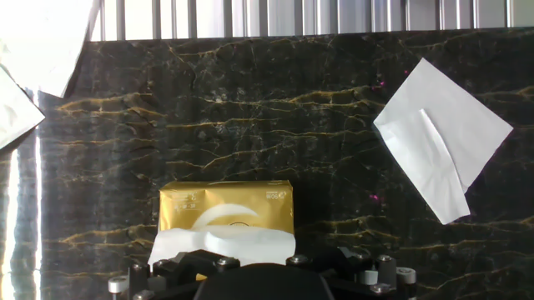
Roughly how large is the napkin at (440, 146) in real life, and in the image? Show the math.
Real size ≈ 13.0 cm
Endpoints: (386, 104), (477, 175)
Size in the image = √((477 - 386)² + (175 - 104)²) = 115 px
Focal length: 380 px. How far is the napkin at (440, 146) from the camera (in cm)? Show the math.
Depth = focal length · real size / size in the image = 380 · 13.0 / 115 = 43.0 cm
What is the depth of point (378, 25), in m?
0.43
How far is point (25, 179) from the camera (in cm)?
42.0
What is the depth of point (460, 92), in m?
0.43
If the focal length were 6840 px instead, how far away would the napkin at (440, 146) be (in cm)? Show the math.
Depth = focal length · real size / size in the image = 6840 · 13.0 / 115 = 773.2 cm
